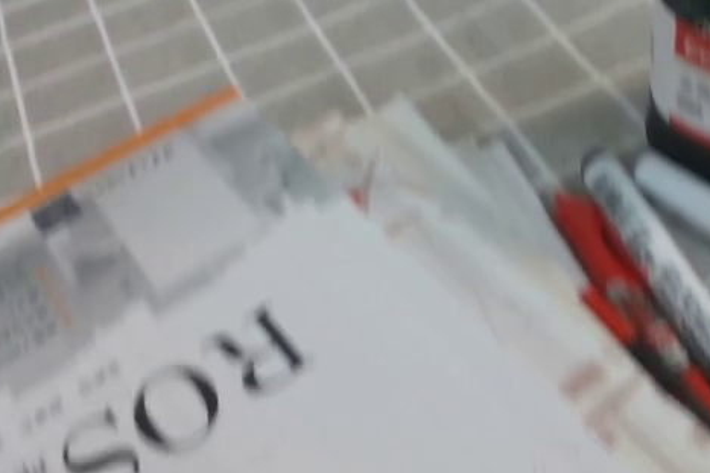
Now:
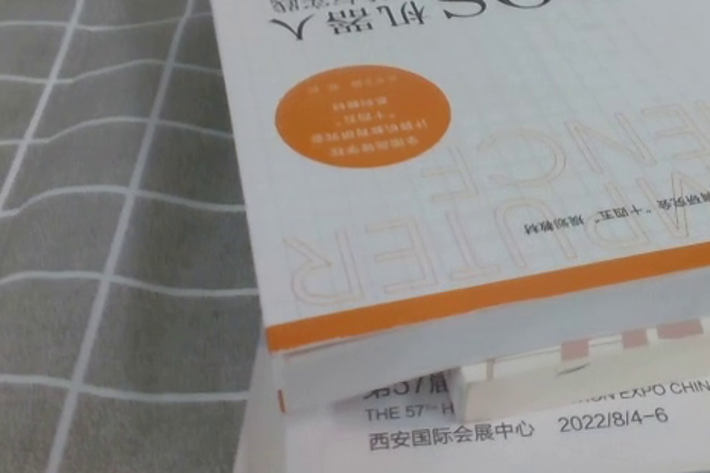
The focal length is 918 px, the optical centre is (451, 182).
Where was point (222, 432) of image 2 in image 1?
out of view
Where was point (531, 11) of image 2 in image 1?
[195, 450]
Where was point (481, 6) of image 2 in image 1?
[133, 466]
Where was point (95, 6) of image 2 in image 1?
out of view
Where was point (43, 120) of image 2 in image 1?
out of view
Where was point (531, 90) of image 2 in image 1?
out of view
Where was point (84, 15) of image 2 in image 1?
out of view
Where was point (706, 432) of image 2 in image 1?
out of view
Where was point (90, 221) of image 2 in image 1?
out of view
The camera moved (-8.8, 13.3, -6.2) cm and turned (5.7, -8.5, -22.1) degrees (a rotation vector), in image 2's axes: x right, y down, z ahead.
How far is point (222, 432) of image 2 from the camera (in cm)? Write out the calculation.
In image 1: out of view, so can't triangulate
Depth ≈ 24.6 cm
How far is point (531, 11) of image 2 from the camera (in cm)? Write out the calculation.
In image 1: (195, 450)
Lens distortion: small
Without the rotation = (195, 450) rotated by (-5.7, 8.5, 22.1) degrees = (231, 447)
Shift in y = 447 - 11 = 436 px
Pixels from centre = 447 - 182 = 265 px
Depth = (focal length * move down - pixels from centre * move ahead) / shift = (918 * 13.3 - 265 * (-6.2)) / 436 = (12209.4 - (-1643)) / 436 = 13852.4 / 436 = 31.8 cm
